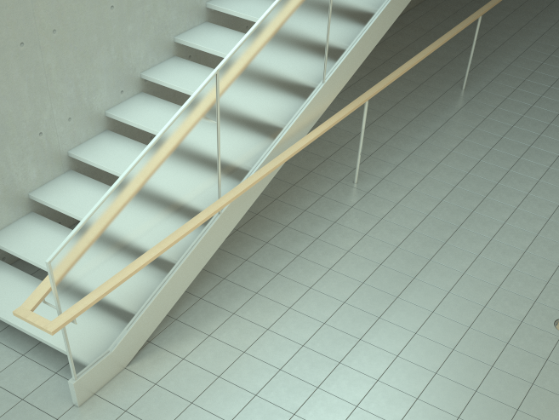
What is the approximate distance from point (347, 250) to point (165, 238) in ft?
6.72

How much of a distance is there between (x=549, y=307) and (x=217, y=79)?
10.4ft

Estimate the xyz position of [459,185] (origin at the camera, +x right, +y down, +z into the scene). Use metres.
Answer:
(1.79, -0.22, 7.62)

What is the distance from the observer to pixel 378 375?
206 inches

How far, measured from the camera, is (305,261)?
640 cm

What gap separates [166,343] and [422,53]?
4200mm

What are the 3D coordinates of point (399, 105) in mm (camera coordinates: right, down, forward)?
(1380, -1130, 9068)

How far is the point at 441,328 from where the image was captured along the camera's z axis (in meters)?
5.73

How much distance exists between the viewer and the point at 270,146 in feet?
20.0

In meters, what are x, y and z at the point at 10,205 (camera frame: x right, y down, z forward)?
(-2.12, -0.02, 6.02)

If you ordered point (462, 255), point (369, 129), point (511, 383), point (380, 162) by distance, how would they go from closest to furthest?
point (511, 383)
point (462, 255)
point (380, 162)
point (369, 129)

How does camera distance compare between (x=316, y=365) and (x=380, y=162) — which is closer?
(x=316, y=365)

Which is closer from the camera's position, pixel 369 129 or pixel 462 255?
pixel 462 255

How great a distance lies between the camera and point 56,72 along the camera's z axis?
241 inches

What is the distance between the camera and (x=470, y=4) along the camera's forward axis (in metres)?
12.0

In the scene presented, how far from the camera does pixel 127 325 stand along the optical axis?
5.09m

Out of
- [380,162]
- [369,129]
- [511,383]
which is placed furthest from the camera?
[369,129]

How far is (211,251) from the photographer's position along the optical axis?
5.76 meters

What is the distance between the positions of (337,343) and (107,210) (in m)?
1.99

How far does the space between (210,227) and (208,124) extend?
765mm

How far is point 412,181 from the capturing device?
7.63 metres

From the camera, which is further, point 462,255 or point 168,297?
point 462,255

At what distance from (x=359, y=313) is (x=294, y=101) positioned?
173 cm
